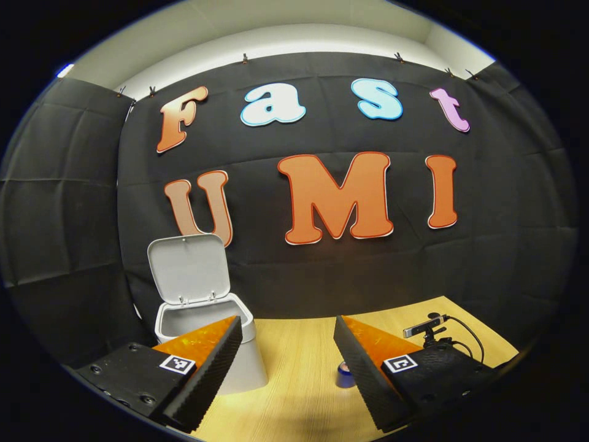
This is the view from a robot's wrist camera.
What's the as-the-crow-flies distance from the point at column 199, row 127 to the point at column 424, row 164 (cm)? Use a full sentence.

In the real scene, the point at column 199, row 127 and the point at column 424, row 164 are separated by 93.0 centimeters, point to point.

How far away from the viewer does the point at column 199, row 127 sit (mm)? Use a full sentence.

The point at column 199, row 127 is at a depth of 688 millimeters.

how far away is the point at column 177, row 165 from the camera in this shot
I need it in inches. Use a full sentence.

Measured from the camera, the point at column 177, row 165 is 27.9 inches away.

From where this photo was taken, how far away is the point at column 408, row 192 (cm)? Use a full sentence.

Seen from the camera, the point at column 408, row 192 lies at a depth of 62.2 centimeters.

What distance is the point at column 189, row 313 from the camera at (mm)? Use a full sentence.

In this image, the depth of the point at column 189, row 313 is roughly 458 millimeters.

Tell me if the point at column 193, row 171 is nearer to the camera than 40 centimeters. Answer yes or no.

no

